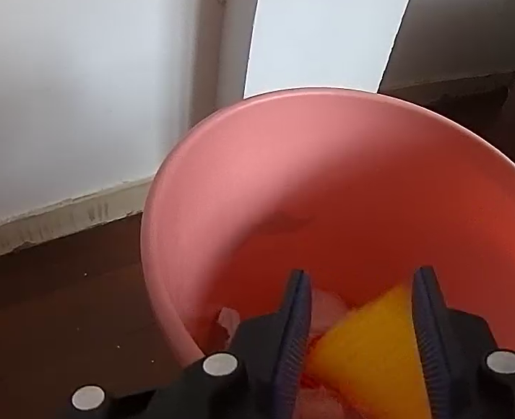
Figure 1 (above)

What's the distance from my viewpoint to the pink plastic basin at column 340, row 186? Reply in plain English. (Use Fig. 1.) Estimated at 12.6 in.
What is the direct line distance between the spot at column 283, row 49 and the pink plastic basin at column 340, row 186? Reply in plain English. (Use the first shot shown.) 14.3 in or so.
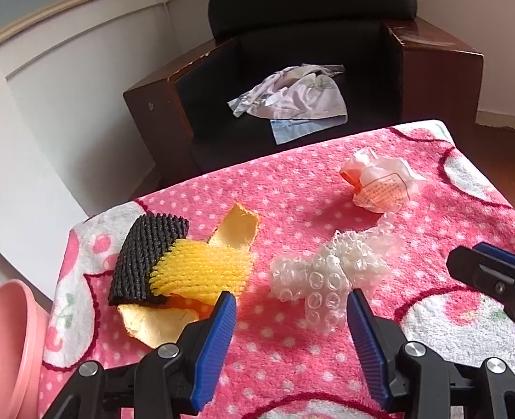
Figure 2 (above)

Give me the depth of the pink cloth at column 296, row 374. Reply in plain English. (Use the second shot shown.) About 6.5 in.
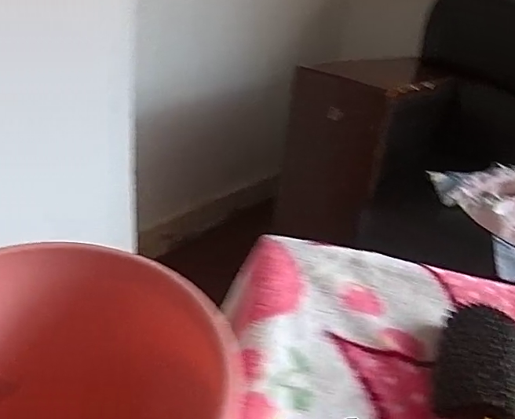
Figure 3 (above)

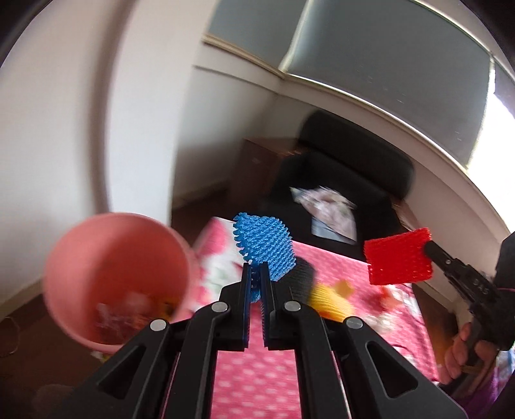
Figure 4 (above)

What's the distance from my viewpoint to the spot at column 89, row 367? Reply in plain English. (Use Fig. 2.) I'd estimate 2.6 in.
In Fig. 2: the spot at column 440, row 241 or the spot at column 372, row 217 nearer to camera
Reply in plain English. The spot at column 440, row 241, it seems.
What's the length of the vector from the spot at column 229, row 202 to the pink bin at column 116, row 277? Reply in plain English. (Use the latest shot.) Somewhere around 26.9 in.
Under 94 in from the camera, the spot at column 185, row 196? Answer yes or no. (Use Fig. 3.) Yes
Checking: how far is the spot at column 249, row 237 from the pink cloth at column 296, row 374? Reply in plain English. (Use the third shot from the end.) I'd say 4.9 in.
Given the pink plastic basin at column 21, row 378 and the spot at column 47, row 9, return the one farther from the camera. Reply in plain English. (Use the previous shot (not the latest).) I'd go with the spot at column 47, row 9.
